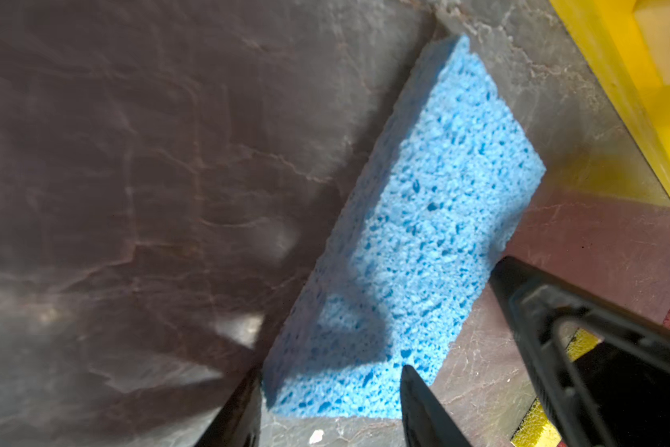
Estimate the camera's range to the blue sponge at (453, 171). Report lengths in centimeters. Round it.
Estimated at 9 centimeters.
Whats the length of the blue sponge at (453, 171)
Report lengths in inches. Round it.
Approximately 5 inches.
